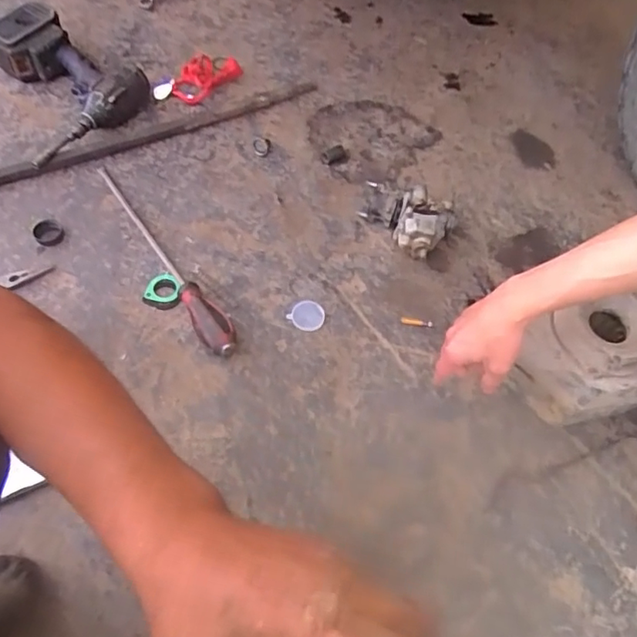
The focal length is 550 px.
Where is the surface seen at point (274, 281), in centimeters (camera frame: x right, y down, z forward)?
(-6.4, -5.4, 80.0)

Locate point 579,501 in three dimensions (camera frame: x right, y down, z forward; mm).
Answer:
(321, 226, 683)

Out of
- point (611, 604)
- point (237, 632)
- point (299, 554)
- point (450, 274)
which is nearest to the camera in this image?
point (237, 632)

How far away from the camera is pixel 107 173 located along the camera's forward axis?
0.882 meters

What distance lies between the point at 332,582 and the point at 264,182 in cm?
74.0

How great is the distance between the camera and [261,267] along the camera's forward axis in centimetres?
80.9

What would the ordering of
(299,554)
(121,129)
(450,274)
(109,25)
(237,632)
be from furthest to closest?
(109,25)
(121,129)
(450,274)
(299,554)
(237,632)

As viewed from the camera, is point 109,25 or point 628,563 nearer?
point 628,563

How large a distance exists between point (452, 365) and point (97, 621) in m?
0.477

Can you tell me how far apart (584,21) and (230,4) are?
73.4 cm

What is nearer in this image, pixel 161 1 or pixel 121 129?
pixel 121 129

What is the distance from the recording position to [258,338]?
29.77 inches

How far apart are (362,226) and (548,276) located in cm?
37.0

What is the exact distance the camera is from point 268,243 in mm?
836

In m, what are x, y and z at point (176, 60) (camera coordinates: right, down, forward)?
(-0.260, -0.471, 1.018)

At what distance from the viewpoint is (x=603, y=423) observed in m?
0.733

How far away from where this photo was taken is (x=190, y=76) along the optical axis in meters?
0.990

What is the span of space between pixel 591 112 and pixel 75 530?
108.5 centimetres

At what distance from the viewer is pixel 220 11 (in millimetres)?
1096

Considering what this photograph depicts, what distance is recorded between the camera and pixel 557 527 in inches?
26.21

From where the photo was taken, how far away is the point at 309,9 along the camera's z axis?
1.139 meters

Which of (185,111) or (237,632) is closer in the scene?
(237,632)

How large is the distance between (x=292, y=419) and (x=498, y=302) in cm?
29.1
